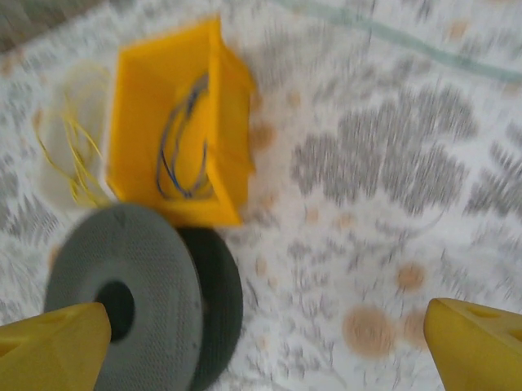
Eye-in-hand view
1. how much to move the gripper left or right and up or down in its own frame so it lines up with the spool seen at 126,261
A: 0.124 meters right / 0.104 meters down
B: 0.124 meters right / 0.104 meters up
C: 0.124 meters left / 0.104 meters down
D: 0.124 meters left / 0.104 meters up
C
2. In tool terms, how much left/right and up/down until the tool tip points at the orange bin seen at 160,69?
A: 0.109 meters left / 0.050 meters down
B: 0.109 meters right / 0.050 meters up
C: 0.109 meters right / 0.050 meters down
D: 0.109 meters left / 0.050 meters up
D
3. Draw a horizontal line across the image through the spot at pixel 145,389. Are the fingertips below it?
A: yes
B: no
B
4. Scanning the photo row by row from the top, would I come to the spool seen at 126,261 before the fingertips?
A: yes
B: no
A
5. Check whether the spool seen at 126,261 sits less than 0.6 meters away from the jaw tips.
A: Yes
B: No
A
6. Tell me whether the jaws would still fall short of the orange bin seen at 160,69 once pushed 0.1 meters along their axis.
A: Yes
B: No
A
